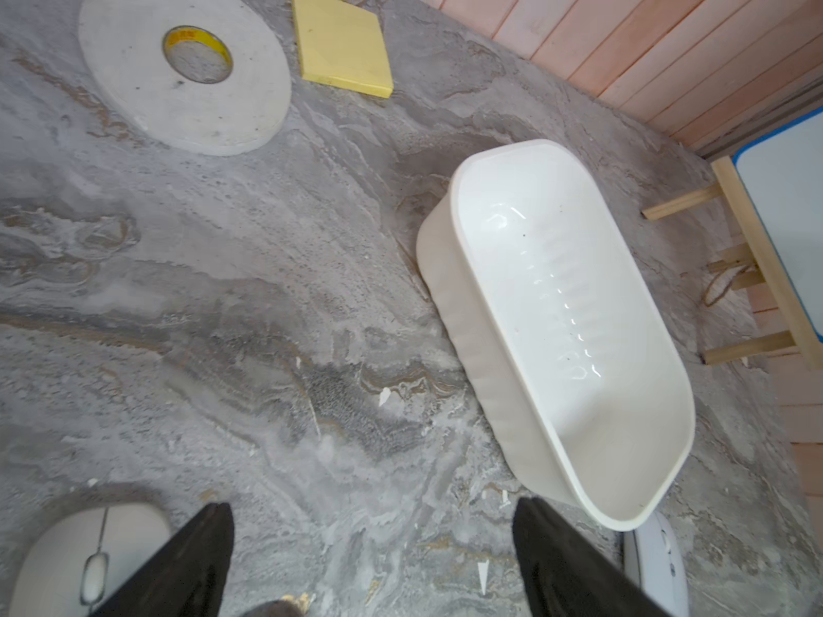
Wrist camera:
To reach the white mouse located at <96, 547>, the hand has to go left.
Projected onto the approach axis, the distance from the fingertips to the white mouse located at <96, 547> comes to 0.025 m.
